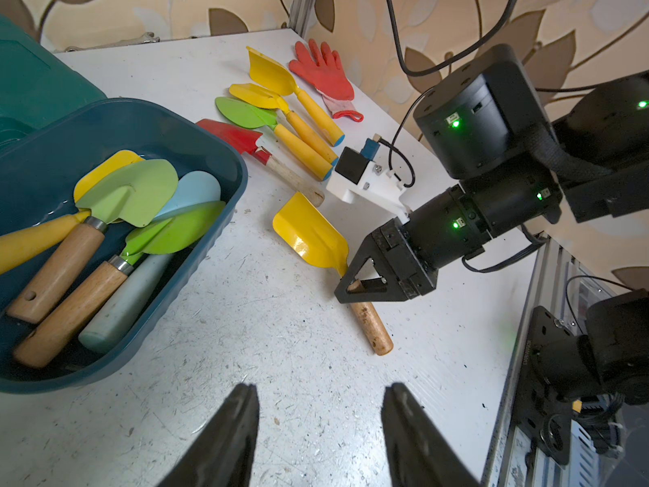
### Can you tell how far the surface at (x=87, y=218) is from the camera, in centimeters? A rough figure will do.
about 24 cm

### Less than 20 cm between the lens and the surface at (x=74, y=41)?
no

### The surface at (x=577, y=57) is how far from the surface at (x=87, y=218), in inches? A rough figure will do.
about 28 in

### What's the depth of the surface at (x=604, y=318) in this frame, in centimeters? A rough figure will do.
about 29 cm

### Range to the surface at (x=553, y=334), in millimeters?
about 418 mm

